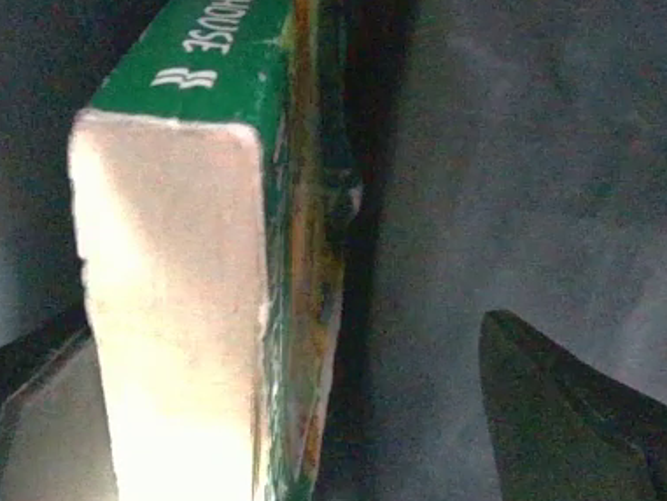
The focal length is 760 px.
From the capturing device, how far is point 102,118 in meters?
0.078

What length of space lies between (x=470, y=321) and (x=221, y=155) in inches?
5.97

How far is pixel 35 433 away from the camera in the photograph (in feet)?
0.279

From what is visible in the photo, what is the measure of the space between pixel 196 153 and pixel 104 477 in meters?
0.053

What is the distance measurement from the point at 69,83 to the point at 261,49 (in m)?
0.070

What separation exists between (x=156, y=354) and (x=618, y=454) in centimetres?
5.3

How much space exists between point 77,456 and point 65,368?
0.037 feet

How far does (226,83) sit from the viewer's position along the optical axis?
8.6cm

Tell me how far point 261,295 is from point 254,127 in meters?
0.020

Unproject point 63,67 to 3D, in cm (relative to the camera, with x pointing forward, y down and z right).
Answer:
(14.4, -3.6, -5.2)

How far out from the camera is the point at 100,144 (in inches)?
3.11

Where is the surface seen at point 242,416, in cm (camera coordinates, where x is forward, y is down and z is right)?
(9.7, 2.1, -1.2)

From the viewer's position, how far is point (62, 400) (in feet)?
0.309

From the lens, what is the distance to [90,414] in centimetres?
10.1

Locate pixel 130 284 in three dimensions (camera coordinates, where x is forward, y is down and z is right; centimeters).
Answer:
(8.8, 0.4, -2.4)

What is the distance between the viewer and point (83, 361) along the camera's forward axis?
10.4cm

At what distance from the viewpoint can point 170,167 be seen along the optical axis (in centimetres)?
8.0

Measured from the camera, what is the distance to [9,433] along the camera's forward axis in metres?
0.081
